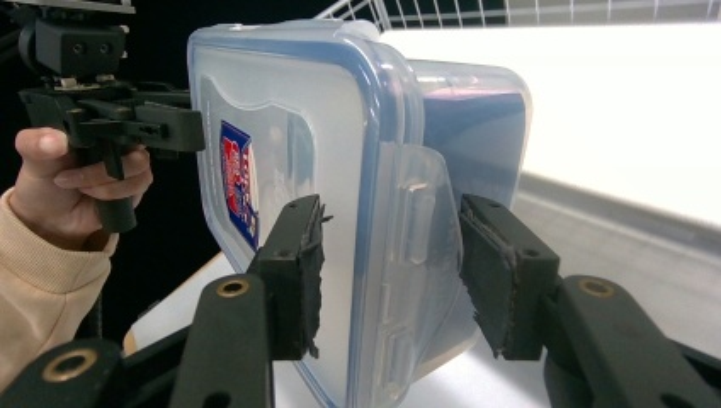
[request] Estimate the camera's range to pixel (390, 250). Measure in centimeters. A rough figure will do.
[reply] ~9 cm
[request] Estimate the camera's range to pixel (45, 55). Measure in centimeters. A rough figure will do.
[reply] ~24 cm
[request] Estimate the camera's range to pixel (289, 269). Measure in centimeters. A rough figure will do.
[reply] ~7 cm
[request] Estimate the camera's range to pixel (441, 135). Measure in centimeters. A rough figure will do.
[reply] ~9 cm
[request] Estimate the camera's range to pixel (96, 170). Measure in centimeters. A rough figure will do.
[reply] ~25 cm
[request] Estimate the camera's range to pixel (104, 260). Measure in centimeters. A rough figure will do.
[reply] ~34 cm
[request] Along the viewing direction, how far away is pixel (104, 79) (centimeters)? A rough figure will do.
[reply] ~27 cm
